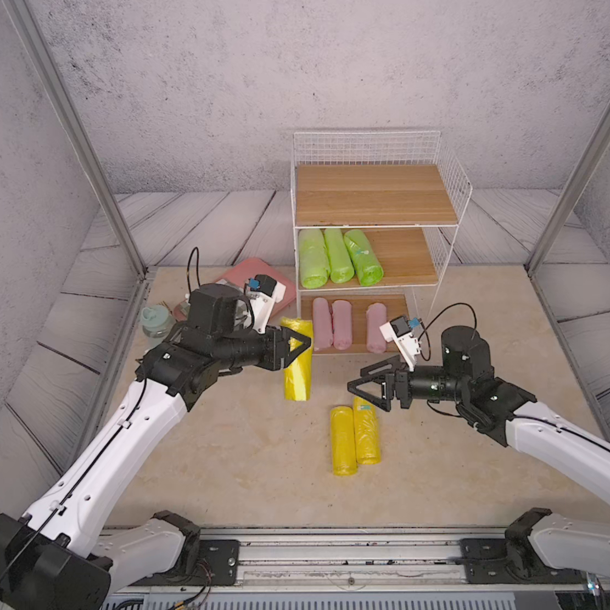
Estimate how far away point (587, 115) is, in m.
0.93
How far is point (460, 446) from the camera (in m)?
0.89
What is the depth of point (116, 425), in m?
0.46
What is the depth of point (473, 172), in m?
1.04
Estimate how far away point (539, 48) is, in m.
0.83
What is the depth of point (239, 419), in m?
0.93
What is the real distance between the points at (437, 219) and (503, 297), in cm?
56.2
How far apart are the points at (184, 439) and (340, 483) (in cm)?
34.8
